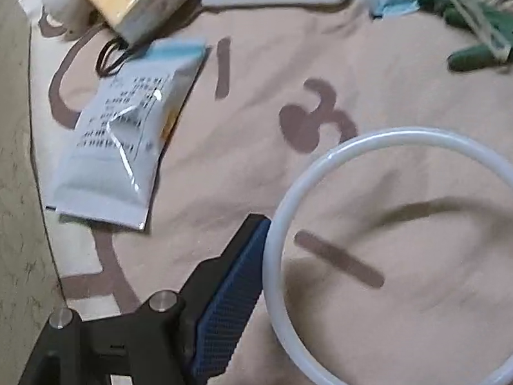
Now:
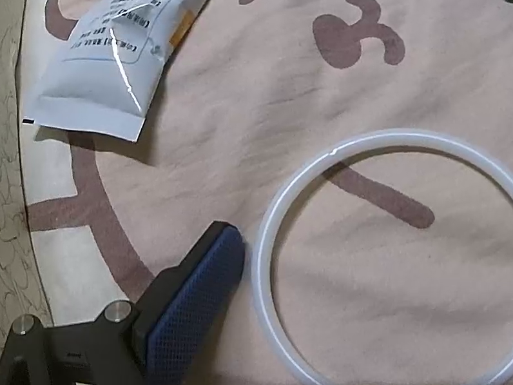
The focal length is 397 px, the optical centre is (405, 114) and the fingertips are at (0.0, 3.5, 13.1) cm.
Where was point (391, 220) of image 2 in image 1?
[351, 281]
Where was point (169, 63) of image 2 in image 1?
[162, 156]
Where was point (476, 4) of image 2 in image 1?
[422, 79]
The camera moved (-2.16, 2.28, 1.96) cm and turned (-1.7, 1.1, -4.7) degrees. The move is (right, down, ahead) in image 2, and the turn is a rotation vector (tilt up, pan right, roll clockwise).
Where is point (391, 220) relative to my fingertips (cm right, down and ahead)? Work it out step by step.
Same point in image 1: (351, 281)
Lens distortion: too large to triangulate
Depth ≈ 10.4 cm
Right of the camera = (x − centre x) × depth ÷ focal length = (391 − 405) × 10.4 ÷ 397 = -0.4 cm
Down from the camera = (y − centre y) × depth ÷ focal length = (220 − 114) × 10.4 ÷ 397 = 2.8 cm
Offset = (right, down, depth) − fingertips = (-0.4, 2.8, 10.4) − (0.0, 3.5, 13.1) = (-0.4, -0.7, -2.7) cm
Would closing now pinch that exact spot? maybe
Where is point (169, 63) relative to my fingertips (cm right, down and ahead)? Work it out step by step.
Same point in image 1: (162, 156)
Lens distortion: too large to triangulate
Depth ≈ 12.2 cm
Right of the camera ≈ -8.3 cm
Down from the camera ≈ -1.8 cm
Offset = (right, down, depth) − fingertips = (-8.3, -1.8, 12.2) − (0.0, 3.5, 13.1) = (-8.3, -5.3, -0.9) cm
Would closing now pinch that exact spot? no
